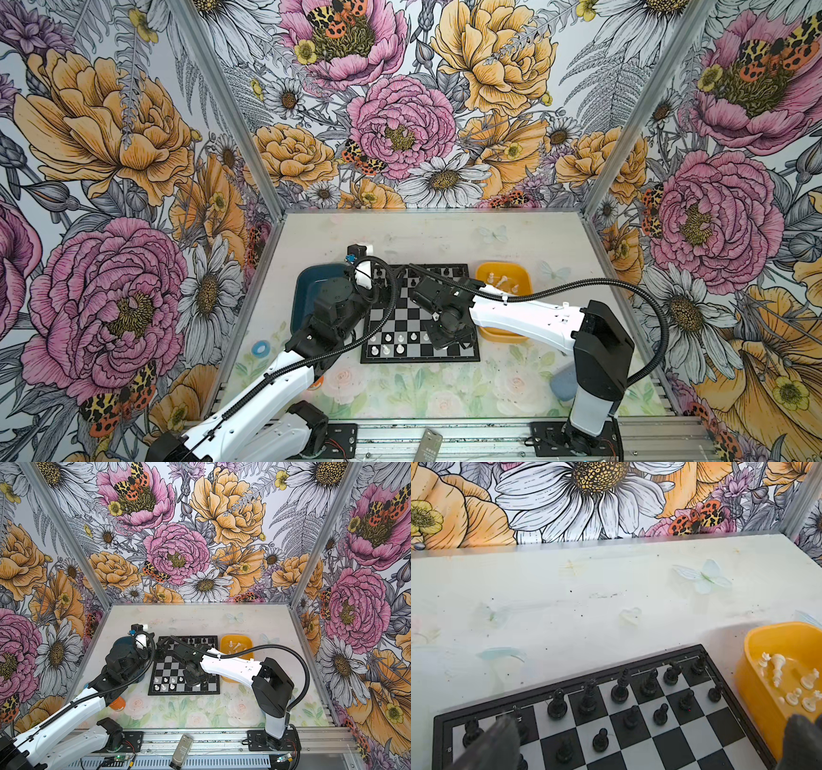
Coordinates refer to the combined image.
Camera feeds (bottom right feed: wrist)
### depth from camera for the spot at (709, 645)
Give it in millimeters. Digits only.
490

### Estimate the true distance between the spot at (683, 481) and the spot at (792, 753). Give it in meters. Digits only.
0.602

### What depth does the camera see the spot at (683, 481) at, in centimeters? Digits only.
61.4

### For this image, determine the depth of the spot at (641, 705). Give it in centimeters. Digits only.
38.5

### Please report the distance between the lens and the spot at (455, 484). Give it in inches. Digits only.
19.1

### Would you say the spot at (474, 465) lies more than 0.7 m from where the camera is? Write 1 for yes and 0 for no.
0

